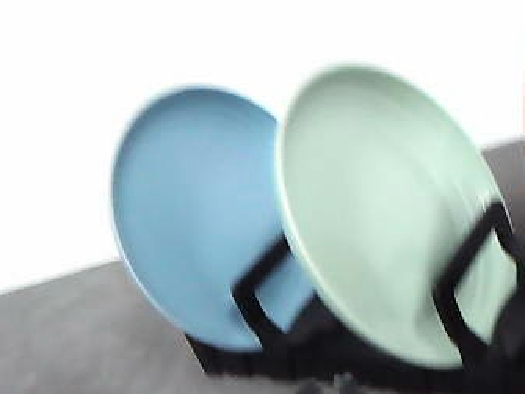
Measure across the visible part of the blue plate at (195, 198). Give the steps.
True size ≈ 18.7 cm
Edge pixels: (189, 88), (204, 340)
Size in pixels = √((204 - 189)² + (340 - 88)²) = 252 px
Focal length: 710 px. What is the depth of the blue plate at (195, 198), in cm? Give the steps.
Depth = focal length · true size / size in pixels = 710 · 18.7 / 252 = 52.7 cm
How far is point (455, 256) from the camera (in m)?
0.423
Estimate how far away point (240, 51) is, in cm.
74.4
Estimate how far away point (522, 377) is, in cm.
39.4
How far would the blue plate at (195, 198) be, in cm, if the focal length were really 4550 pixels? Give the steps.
Depth = focal length · true size / size in pixels = 4550 · 18.7 / 252 = 337.6 cm
